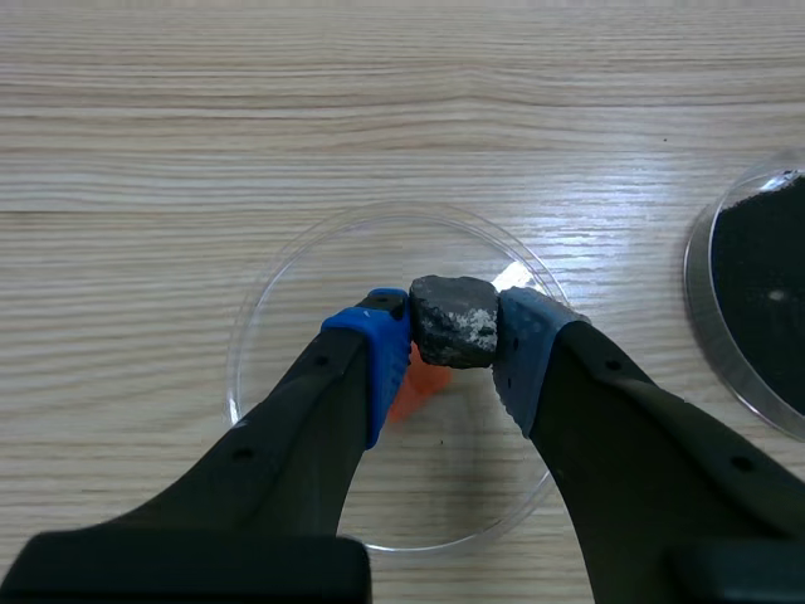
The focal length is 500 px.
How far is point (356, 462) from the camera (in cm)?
11.8
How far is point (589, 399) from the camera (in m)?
0.098
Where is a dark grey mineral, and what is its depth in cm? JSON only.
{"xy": [453, 321], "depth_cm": 12.6}
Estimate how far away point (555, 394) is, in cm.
11.1
